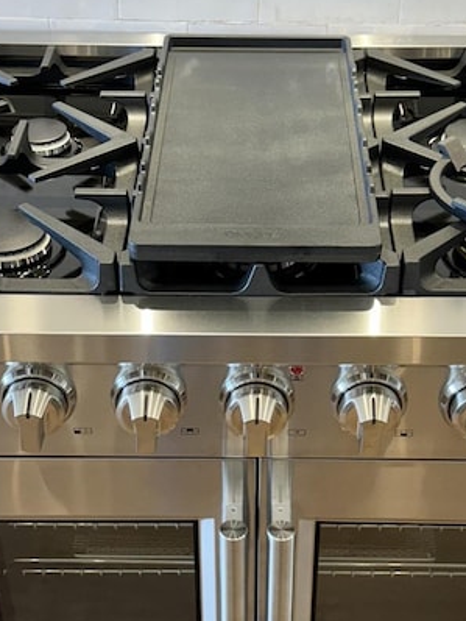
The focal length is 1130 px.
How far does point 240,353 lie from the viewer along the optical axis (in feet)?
3.83

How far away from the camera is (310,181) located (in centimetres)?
130

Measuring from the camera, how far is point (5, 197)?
1.37m

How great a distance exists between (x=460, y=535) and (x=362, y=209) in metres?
0.44

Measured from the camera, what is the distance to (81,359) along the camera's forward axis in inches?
46.5

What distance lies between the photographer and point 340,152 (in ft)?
4.49

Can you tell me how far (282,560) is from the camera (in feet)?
4.31

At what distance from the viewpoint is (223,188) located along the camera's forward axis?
129cm

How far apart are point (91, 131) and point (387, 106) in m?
0.41

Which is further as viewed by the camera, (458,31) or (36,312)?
(458,31)

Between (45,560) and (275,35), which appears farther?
(275,35)

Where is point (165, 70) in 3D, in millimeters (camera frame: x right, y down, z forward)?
(-92, -329, 1587)

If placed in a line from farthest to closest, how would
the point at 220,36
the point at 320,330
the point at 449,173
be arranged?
the point at 220,36 → the point at 449,173 → the point at 320,330

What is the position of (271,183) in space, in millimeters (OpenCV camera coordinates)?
(45, -144, 1302)

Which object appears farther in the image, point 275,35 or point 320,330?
point 275,35

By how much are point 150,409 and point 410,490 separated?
34cm

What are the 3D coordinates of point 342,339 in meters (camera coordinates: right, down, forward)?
(0.11, 0.03, 1.16)

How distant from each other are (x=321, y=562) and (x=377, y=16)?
823mm

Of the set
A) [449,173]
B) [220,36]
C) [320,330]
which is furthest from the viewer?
[220,36]

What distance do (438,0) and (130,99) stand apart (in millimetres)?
505

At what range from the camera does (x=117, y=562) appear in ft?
4.72

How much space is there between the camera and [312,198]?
127 centimetres

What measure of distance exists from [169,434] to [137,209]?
0.83 feet
